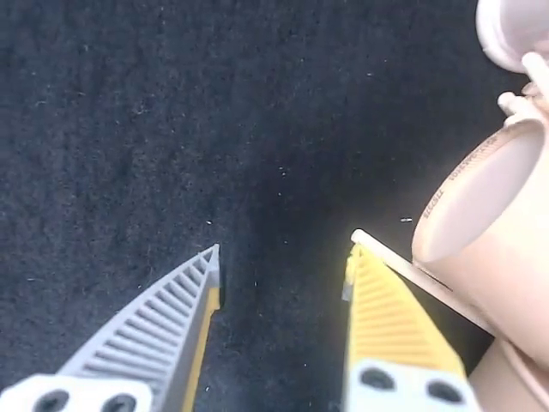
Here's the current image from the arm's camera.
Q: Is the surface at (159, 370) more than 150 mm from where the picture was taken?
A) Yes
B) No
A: B)
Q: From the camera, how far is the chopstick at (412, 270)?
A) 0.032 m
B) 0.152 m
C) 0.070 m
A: B)
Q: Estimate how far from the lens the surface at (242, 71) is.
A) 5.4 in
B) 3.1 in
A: A)
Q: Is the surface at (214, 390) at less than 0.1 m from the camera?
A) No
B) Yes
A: A)
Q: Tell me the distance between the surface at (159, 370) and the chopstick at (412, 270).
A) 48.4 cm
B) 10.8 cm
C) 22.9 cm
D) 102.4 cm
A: B)
